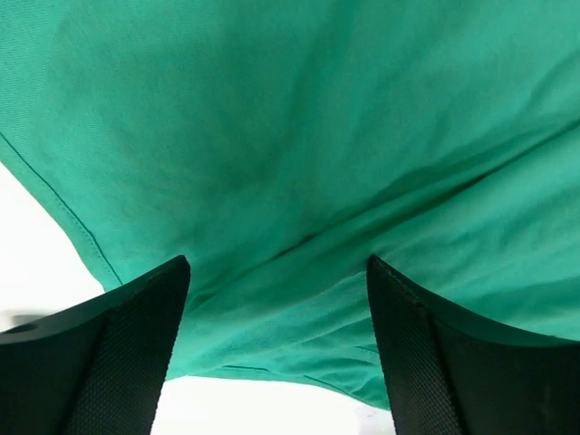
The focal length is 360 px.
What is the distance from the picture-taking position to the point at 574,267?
15.9 cm

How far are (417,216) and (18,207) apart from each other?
0.16 meters

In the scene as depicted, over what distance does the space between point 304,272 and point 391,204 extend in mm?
48

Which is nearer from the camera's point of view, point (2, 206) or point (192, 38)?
point (192, 38)

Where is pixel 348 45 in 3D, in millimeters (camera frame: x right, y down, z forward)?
(18, -55, 112)

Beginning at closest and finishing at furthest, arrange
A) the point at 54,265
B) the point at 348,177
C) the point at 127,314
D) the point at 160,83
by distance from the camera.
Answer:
the point at 127,314 < the point at 160,83 < the point at 348,177 < the point at 54,265

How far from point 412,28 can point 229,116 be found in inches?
2.56

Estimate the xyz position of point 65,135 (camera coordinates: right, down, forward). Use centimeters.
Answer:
(-8.1, -3.1, 12.8)

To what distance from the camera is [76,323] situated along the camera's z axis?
7.8cm

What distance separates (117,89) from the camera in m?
0.12

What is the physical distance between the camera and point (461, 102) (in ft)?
0.40

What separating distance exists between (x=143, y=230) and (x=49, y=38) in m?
0.08

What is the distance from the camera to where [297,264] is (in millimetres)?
157

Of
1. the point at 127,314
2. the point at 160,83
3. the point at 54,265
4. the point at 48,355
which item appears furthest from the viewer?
the point at 54,265

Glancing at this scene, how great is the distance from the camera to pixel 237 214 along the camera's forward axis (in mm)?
148

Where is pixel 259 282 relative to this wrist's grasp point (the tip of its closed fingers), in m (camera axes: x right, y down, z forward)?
(-0.008, 0.011, 0.011)

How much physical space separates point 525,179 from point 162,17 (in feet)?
0.46

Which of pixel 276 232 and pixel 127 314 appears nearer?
pixel 127 314

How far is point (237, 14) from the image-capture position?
0.11 meters

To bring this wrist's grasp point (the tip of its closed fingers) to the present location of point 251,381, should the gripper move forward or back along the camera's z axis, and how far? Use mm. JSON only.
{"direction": "forward", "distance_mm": 72}

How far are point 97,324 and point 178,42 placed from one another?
3.36 inches

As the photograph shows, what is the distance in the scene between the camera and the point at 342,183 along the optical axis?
0.14m

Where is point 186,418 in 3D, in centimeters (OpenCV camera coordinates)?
(-7.4, 14.0, 25.1)

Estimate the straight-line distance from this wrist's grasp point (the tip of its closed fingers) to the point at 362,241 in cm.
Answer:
3.7

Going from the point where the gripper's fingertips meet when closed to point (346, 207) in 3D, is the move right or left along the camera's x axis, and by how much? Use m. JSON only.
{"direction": "right", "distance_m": 0.029}

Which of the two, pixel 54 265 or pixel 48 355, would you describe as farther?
pixel 54 265

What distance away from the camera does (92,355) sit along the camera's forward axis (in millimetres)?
77
